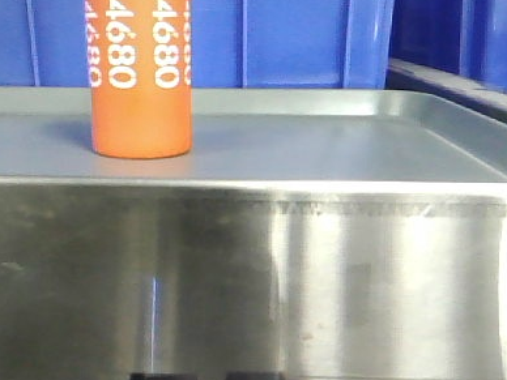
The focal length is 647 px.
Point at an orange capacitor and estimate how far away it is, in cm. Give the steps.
Pixel: (136, 58)
Opposite edges: (88, 59), (190, 59)
Apparent span = 190 − 88 = 102 px
Real span ≈ 4.4 cm
Depth = focal length × real span / apparent span = 647 × 4.4 / 102 = 27.9 cm
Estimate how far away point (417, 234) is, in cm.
20.1
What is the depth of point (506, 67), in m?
0.55
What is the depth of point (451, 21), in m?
0.57
